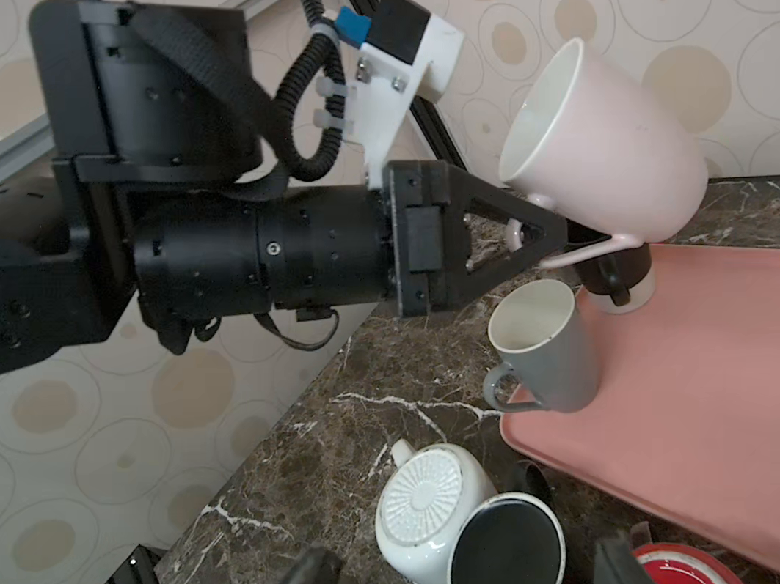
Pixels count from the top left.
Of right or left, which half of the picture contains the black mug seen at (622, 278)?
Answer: right
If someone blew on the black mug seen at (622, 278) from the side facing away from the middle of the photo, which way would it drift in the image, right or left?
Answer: left
